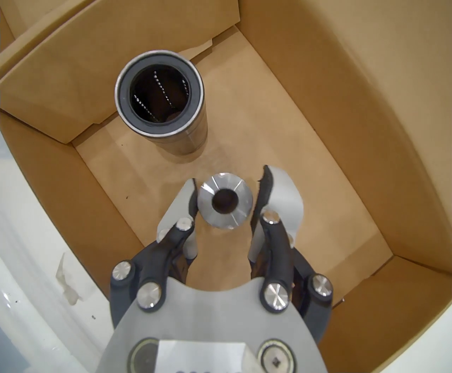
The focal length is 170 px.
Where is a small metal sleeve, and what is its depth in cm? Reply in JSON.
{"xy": [225, 204], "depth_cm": 11.4}
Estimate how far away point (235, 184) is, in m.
0.111
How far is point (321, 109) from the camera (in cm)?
13.2
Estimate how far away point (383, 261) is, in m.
0.159
